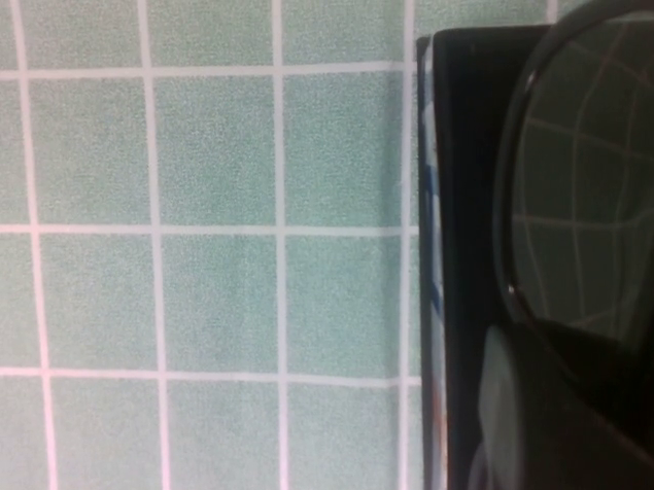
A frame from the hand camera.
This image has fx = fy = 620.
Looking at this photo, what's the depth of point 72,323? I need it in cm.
Approx. 20.4 cm.
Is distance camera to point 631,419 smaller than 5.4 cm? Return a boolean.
False
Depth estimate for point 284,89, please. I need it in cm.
Approx. 18.9 cm.
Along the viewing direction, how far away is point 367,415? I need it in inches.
Approx. 7.8 in.
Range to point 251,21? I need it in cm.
Approx. 18.7 cm.
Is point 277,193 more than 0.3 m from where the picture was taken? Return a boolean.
False
